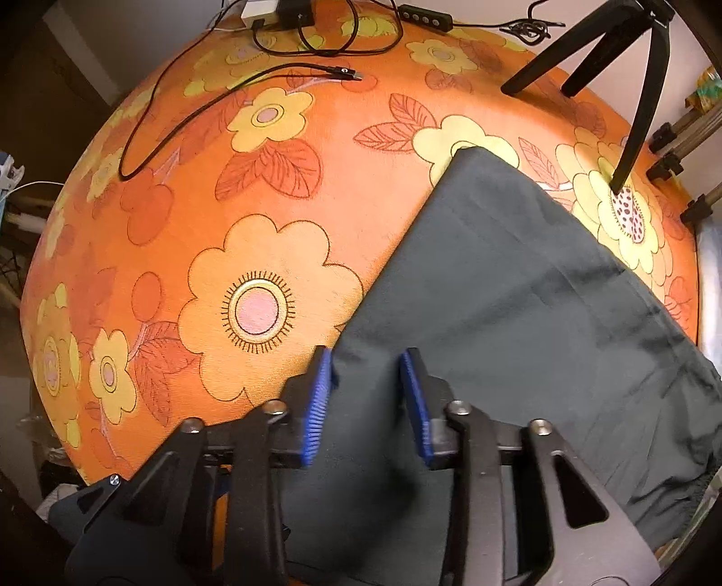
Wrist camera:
Prompt: What's the 3D distance the spot at 365,208 to the spot at 322,486? A rough figure will do.
Response: 15 cm

Prompt: What's the 3D distance the spot at 176,86 to the spot at 284,237? A rough figure will do.
Response: 26 cm

Prompt: What's the 3D distance the spot at 439,100 to the spot at 190,167? A rough figure will do.
Response: 19 cm

Prompt: Tell me if the spot at 425,144 is nearer to the camera than 20 cm.
Response: yes

Prompt: depth from camera for the spot at 176,86
A rough figure will do.
Response: 20 cm

Prompt: depth of the spot at 284,237 relative to the spot at 322,486, how much more
A rough figure will do.
Response: 4 cm

